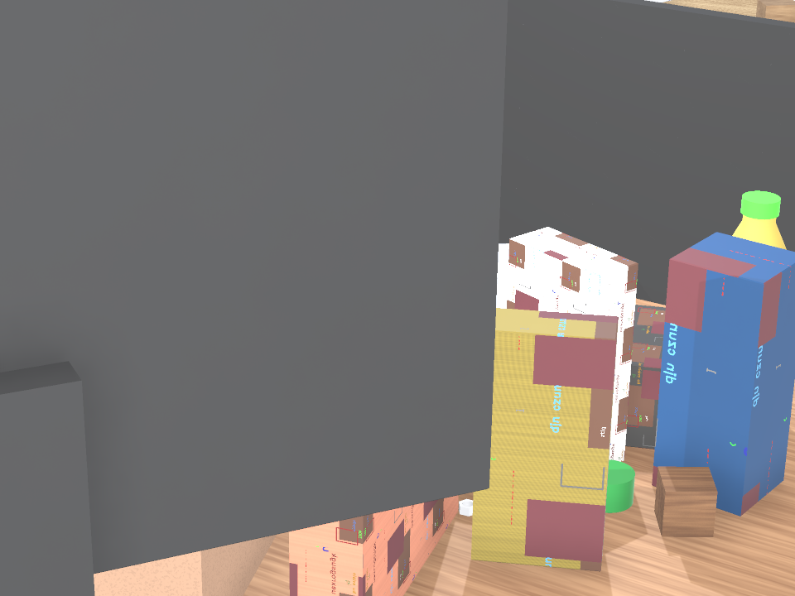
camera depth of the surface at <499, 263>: 1.51 m
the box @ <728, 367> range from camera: 1.32 m
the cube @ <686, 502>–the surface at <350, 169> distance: 0.47 m
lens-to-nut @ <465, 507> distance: 1.34 m
